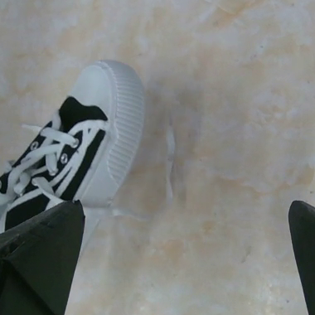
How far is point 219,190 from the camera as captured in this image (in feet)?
1.23

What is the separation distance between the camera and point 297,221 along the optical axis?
0.13 m

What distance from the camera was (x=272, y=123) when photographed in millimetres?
361

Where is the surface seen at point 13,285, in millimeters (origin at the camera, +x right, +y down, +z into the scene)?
(-37, 33, 95)

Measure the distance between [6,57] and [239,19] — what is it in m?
0.37

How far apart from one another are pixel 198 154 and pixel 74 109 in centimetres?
14.3

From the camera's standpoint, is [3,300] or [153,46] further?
[153,46]

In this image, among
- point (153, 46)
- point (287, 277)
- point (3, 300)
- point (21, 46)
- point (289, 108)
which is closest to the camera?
point (3, 300)

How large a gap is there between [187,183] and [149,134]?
0.254 feet

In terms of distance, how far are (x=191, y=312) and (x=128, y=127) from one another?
20.7cm

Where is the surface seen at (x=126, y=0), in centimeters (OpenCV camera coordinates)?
(-4.0, -20.9, 48.1)

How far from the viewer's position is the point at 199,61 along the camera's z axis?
16.25 inches

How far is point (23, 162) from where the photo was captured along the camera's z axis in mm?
316

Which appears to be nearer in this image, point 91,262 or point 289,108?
point 289,108

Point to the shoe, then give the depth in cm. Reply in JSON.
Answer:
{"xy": [93, 127], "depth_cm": 29.7}

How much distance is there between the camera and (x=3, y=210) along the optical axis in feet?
1.00

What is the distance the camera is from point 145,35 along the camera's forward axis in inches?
17.98

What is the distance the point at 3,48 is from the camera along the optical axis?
0.58 metres
